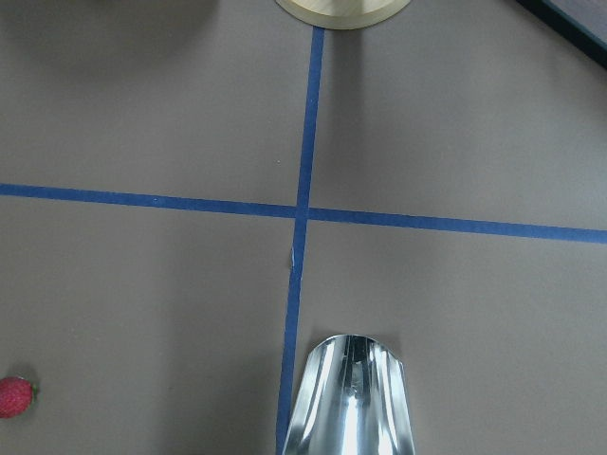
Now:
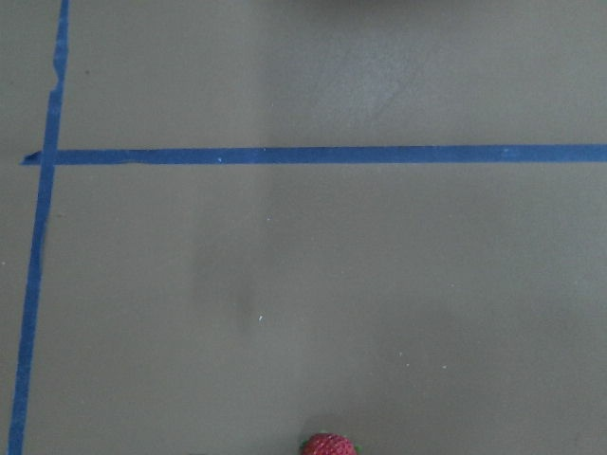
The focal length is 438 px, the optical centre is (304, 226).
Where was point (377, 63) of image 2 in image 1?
[82, 130]
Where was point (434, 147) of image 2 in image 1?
[111, 193]
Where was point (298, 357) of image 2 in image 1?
[8, 328]
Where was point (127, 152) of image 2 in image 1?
out of view
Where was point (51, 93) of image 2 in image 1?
out of view
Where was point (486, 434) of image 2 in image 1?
[118, 382]
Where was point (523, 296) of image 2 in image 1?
[152, 296]
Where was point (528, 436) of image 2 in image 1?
[143, 384]
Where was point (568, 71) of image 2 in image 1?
[202, 148]
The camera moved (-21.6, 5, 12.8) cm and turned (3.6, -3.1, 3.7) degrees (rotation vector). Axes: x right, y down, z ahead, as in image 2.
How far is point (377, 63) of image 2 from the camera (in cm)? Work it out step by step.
In image 1: (82, 130)
Lens distortion: small
Without the rotation = (82, 130) rotated by (-3.6, 3.1, -3.7) degrees = (109, 174)
Disparity in x = 109 - 377 = -268 px
Pixels from centre = 109 - 304 = -195 px
Depth = (focal length * move right - pixels from centre * move ahead) / disparity = (438 * (-21.6) - (-195) * 12.8) / (-268) = (-9460.8 - (-2496)) / (-268) = -6964.8 / (-268) = 26.0 cm
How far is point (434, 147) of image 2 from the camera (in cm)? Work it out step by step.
In image 1: (111, 193)
Lens distortion: small
Without the rotation = (111, 193) rotated by (-3.6, 3.1, -3.7) degrees = (138, 232)
Disparity in x = 138 - 434 = -296 px
Pixels from centre = 138 - 304 = -166 px
Depth = (focal length * move right - pixels from centre * move ahead) / disparity = (438 * (-21.6) - (-166) * 12.8) / (-296) = (-9460.8 - (-2124.8)) / (-296) = -7336 / (-296) = 24.8 cm
